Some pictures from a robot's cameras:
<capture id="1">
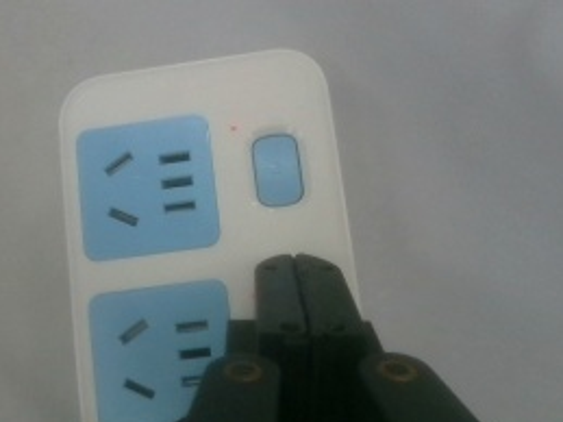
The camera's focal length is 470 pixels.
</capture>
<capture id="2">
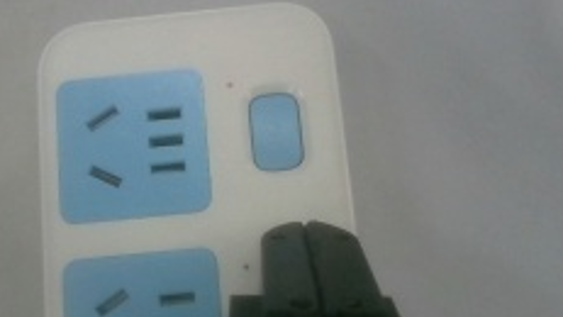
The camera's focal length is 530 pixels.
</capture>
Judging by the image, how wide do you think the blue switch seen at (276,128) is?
1.1 centimeters.
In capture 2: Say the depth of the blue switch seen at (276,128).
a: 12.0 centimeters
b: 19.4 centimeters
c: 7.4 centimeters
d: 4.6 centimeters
a: 12.0 centimeters
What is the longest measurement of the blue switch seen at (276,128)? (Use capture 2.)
1.8 centimeters.
